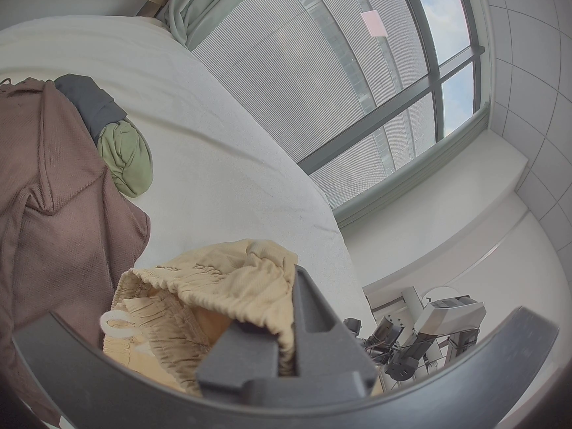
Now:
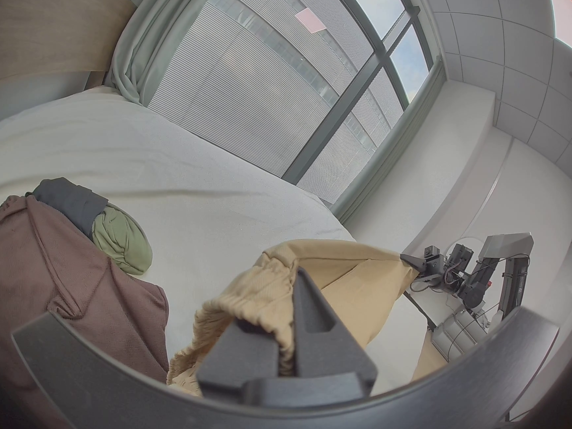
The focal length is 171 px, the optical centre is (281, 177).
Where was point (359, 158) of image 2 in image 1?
[375, 174]
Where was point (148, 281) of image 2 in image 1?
[138, 206]
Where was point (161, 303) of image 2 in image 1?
[143, 233]
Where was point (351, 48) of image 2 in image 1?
[405, 64]
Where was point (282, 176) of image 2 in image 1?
[298, 162]
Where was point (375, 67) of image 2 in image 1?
[422, 90]
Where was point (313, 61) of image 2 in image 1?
[364, 64]
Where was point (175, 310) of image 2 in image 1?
[152, 245]
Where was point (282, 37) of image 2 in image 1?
[341, 30]
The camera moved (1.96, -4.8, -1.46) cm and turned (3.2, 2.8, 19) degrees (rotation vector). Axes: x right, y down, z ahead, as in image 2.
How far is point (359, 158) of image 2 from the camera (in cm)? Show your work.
In image 1: (375, 174)
Lens distortion: too large to triangulate
Estimated depth ≈ 182.7 cm
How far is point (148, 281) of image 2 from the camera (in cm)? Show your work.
In image 1: (138, 206)
Lens distortion: too large to triangulate
Estimated depth ≈ 21.5 cm
